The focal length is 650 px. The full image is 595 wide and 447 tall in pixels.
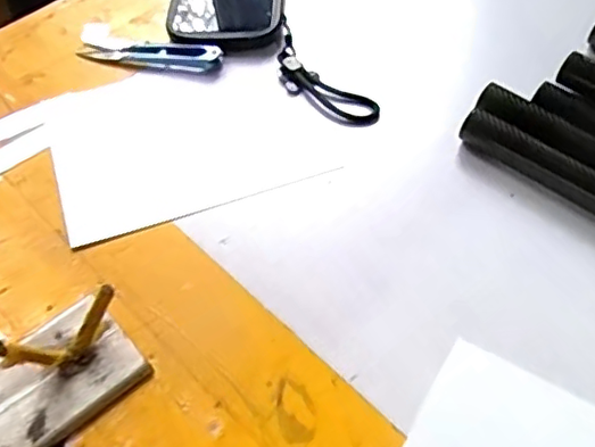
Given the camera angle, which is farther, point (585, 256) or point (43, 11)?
point (43, 11)

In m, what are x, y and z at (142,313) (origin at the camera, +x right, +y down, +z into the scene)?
(-0.081, 0.047, 0.343)

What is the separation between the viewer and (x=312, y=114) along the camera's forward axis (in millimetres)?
427

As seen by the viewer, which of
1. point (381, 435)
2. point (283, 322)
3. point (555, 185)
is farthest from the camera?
point (555, 185)

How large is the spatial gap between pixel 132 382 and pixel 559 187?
26.8 centimetres

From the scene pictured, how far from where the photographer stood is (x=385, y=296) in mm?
346

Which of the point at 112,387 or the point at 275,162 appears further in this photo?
the point at 275,162

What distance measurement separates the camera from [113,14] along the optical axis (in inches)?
19.20

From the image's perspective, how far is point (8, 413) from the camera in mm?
306

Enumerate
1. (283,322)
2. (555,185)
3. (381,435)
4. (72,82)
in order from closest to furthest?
(381,435)
(283,322)
(555,185)
(72,82)

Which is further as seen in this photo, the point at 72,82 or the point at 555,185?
the point at 72,82

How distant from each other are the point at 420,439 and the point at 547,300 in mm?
103

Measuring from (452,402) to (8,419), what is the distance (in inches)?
8.14

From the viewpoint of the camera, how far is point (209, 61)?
1.466ft

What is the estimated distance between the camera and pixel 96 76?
0.448 m

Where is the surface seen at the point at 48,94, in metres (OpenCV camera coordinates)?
(-0.165, -0.085, 0.436)

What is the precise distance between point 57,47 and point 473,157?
0.978 ft

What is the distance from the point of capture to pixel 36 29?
0.474m

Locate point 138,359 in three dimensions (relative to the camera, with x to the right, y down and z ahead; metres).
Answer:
(-0.078, 0.067, 0.321)

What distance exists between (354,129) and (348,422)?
19.1 cm

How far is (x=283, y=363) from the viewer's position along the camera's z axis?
32.5cm

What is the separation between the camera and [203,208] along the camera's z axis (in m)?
0.382

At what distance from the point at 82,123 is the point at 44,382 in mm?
178
